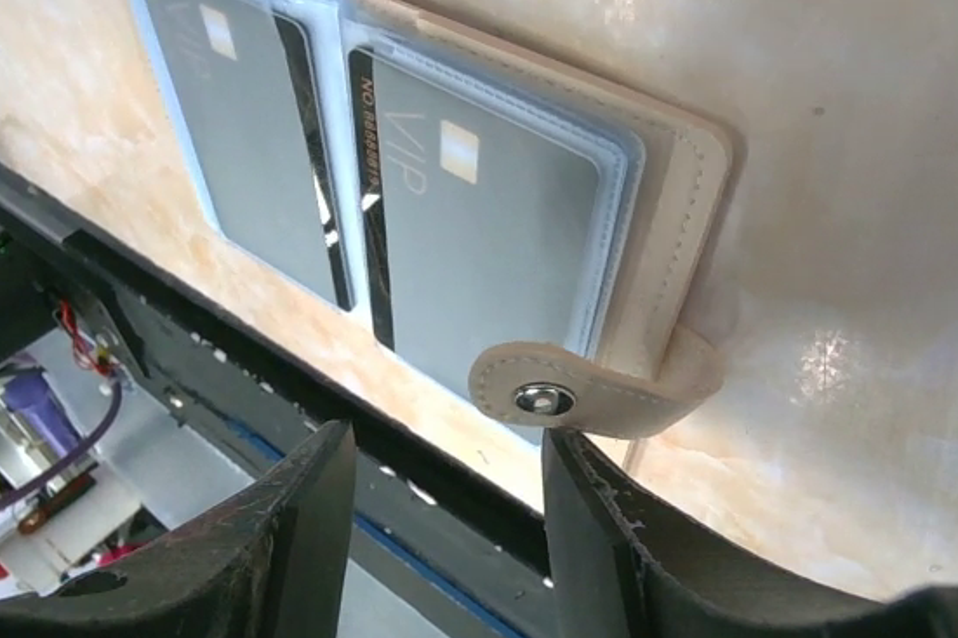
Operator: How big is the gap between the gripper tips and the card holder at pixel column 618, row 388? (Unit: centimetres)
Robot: From the end effector fingertips to the card holder at pixel column 618, row 388 it is 3.8 cm.
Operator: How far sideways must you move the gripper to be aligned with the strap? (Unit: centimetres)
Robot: The lateral shift required before the jaws line up with the strap is 1.6 cm to the right.
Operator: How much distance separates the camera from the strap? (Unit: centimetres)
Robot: The z-distance from the camera to the strap is 13.0 cm.
